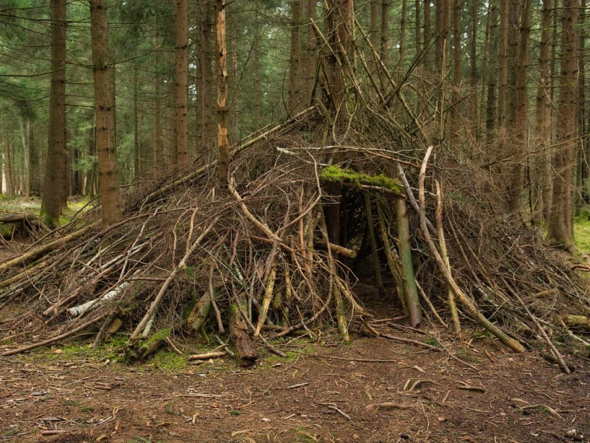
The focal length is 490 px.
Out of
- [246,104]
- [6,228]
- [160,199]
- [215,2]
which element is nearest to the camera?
[215,2]

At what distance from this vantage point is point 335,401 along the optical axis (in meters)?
3.83

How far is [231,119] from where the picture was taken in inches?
744

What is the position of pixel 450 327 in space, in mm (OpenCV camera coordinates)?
(1751, 1185, 5447)

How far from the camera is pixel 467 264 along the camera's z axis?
592cm

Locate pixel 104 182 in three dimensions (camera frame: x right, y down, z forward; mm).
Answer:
(-2675, -544, 6882)

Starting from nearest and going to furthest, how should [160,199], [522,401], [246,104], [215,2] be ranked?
1. [522,401]
2. [215,2]
3. [160,199]
4. [246,104]

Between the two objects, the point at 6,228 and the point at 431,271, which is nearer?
the point at 431,271

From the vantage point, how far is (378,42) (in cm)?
1714

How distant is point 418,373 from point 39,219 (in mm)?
9753

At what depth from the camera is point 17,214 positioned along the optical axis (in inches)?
422

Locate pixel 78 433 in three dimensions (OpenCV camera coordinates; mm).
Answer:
(-1385, 1358, 3137)

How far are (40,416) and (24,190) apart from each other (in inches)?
1363

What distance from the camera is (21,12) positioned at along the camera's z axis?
1264cm

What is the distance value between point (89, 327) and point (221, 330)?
1.40 m

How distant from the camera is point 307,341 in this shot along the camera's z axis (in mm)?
5065

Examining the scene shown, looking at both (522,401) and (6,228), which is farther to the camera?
(6,228)

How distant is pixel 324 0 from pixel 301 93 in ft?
17.1

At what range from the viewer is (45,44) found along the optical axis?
15972 mm

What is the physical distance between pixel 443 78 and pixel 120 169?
99.5 feet

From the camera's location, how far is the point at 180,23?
10.00m

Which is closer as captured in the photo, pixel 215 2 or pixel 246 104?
pixel 215 2

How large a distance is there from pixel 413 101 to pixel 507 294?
4.26 m
